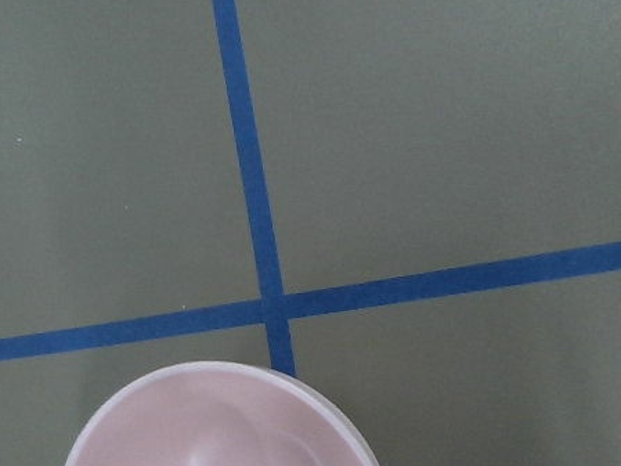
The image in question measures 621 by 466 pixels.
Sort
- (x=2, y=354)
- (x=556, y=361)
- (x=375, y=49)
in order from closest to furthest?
1. (x=556, y=361)
2. (x=375, y=49)
3. (x=2, y=354)

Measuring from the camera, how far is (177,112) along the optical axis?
0.899ft

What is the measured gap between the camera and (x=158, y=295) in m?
0.27

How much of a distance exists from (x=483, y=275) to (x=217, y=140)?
0.397ft

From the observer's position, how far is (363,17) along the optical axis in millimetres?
258

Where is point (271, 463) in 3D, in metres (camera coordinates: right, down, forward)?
(-0.015, 0.090, 0.249)

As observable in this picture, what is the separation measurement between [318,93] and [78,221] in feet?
0.40

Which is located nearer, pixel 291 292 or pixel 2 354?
pixel 291 292

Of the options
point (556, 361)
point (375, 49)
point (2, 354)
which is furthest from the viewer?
point (2, 354)

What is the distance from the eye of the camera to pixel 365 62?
0.26 m

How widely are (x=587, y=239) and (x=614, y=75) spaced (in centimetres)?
6.1

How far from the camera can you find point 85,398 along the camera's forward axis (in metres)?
0.28

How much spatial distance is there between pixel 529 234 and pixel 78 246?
0.622ft

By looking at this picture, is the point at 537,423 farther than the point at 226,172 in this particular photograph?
No

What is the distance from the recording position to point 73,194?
0.28 m

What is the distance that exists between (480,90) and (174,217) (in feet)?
0.44

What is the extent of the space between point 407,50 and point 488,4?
0.04 meters

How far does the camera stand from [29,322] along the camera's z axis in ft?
0.94

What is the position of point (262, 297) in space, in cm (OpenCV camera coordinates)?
(-2.0, 2.7, 26.2)

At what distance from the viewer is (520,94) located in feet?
0.80

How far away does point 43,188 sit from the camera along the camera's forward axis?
0.943 ft

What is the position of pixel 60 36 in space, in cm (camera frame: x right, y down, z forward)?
(-11.5, -9.1, 28.9)

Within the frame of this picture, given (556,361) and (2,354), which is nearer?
(556,361)
